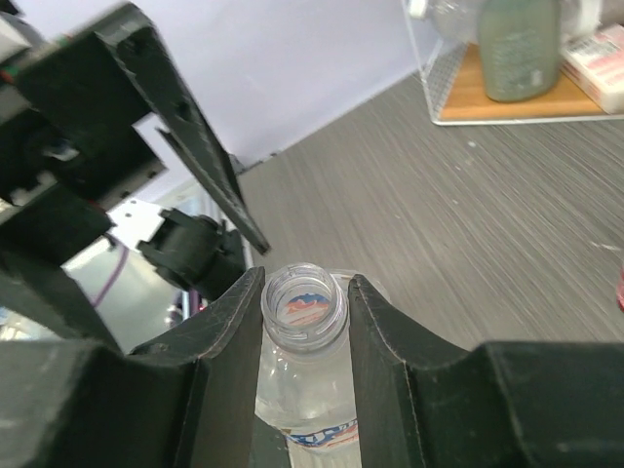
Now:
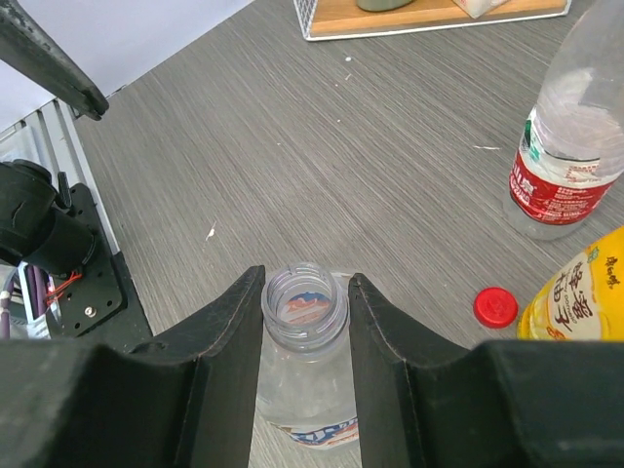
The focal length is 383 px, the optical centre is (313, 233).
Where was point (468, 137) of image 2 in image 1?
[585, 233]
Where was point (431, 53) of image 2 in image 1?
[557, 144]
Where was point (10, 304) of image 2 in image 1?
[176, 316]
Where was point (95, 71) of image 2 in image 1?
[258, 138]
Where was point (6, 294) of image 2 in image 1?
[174, 308]
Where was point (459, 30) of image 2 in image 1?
[591, 123]
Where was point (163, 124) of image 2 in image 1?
[304, 187]
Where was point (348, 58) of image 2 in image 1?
[472, 144]
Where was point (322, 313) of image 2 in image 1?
moved
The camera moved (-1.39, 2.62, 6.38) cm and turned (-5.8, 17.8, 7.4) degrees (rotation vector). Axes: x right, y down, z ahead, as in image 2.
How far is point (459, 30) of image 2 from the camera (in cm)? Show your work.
Same point in image 1: (591, 123)
Lens distortion: small
With the camera's turn undone = (591, 123) rotated by (5.8, -17.8, -7.4) degrees = (429, 75)
Parallax in y = 75 - 30 = 45 px
Pixels from centre = 75 - 233 = -158 px
Depth = (focal length · move down - pixels from centre · move ahead) / parallax = (383 · 2.62 - (-158) · 6.38) / 45 = (1003.46 - (-1008.04)) / 45 = 2011.5 / 45 = 44.7 cm
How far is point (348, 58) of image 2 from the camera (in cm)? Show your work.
Same point in image 1: (472, 144)
Lens distortion: small
With the camera's turn undone = (472, 144) rotated by (5.8, -17.8, -7.4) degrees = (333, 98)
Parallax in y = 98 - 58 = 40 px
Pixels from centre = 98 - 233 = -135 px
Depth = (focal length · move down - pixels from centre · move ahead) / parallax = (383 · 2.62 - (-135) · 6.38) / 40 = (1003.46 - (-861.3)) / 40 = 1864.76 / 40 = 46.6 cm
